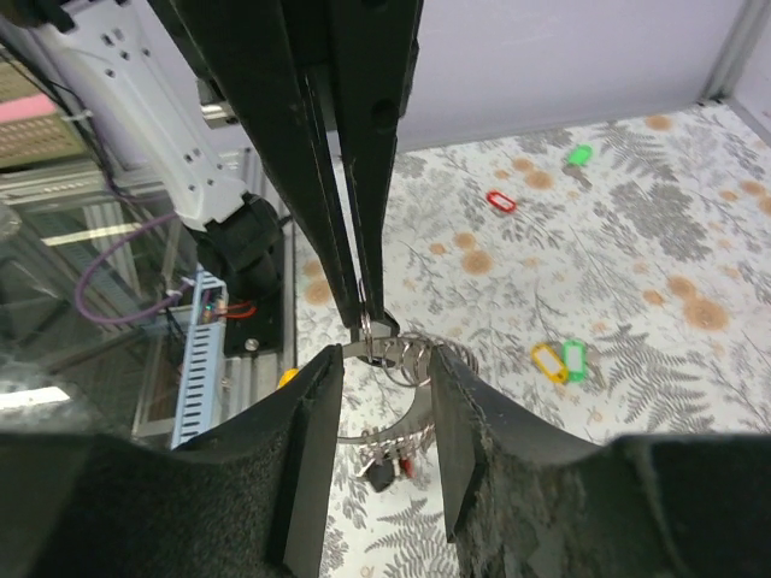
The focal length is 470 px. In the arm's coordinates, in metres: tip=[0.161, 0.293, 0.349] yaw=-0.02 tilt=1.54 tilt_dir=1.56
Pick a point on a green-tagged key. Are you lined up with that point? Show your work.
Green-tagged key: at (574, 349)
Going straight down, the gripper lands at: (426, 549)
Offset right in the picture ~ 0.169 m
Offset up in the picture ~ 0.192 m
Picture right, in the arm's axes = (cos(yaw), sin(yaw)) = (cos(-0.02), sin(-0.02)) = (1.000, -0.020)
Picture up, in the arm's axes = (-sin(yaw), cos(yaw)) = (0.020, 1.000)
Move = offset right * picture right + offset up * picture up = 0.169 * (1.000, -0.020) + 0.192 * (0.020, 1.000) = (0.173, 0.189) m
New position = tip + move = (0.161, 0.293) + (0.173, 0.189) = (0.334, 0.482) m
Distance to move = sqrt(0.173**2 + 0.189**2) = 0.256 m
Lined up (within 0.02 m)? 0.256 >= 0.02, so no
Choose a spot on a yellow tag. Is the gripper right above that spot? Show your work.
Yellow tag: at (547, 360)
Going straight down, the gripper lands at: (426, 549)
Offset right in the picture ~ 0.138 m
Offset up in the picture ~ 0.181 m
Picture right, in the arm's axes = (cos(yaw), sin(yaw)) = (cos(-0.02), sin(-0.02)) = (1.000, -0.020)
Picture up, in the arm's axes = (-sin(yaw), cos(yaw)) = (0.020, 1.000)
Move = offset right * picture right + offset up * picture up = 0.138 * (1.000, -0.020) + 0.181 * (0.020, 1.000) = (0.142, 0.178) m
New position = tip + move = (0.161, 0.293) + (0.142, 0.178) = (0.303, 0.471) m
Distance to move = sqrt(0.142**2 + 0.178**2) = 0.228 m
Lined up (within 0.02 m)? 0.228 >= 0.02, so no
